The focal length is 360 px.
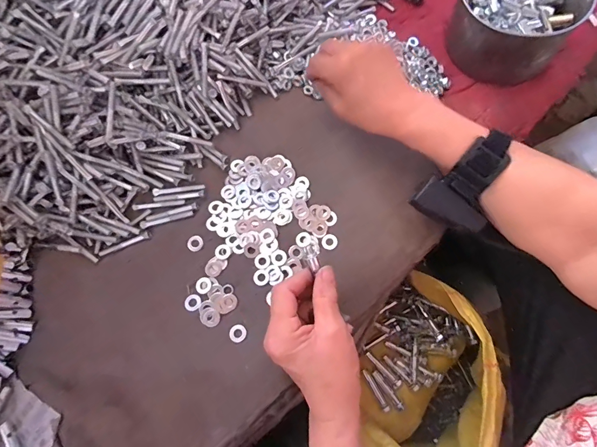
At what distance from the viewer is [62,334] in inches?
15.18

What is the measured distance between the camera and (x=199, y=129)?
43.3 cm

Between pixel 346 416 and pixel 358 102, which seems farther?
pixel 358 102

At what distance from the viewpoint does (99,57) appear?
0.396m

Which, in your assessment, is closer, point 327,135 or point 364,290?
point 364,290

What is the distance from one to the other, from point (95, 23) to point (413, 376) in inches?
21.49

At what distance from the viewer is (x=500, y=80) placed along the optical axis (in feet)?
1.390

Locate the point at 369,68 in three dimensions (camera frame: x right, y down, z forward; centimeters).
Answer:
(6.7, -14.5, 33.1)

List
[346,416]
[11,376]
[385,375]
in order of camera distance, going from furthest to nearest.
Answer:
[385,375]
[11,376]
[346,416]

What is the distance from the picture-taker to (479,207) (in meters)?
0.337

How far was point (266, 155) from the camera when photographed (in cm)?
42.0

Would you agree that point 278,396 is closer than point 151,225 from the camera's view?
Yes

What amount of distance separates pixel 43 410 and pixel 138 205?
0.214m

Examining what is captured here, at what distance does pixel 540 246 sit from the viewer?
1.042 ft

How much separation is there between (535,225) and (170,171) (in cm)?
38.4

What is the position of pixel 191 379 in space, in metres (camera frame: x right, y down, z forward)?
(-0.102, 0.150, 0.353)

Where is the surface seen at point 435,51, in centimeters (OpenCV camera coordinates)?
(17.8, -22.3, 45.1)

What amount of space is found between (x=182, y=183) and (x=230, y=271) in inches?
4.67

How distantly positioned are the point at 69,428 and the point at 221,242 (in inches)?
8.55

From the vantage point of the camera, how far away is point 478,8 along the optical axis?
0.401 metres

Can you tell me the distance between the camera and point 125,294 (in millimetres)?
390

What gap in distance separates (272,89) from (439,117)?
0.697 feet

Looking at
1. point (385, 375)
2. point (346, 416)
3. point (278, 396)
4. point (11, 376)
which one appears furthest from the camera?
point (385, 375)
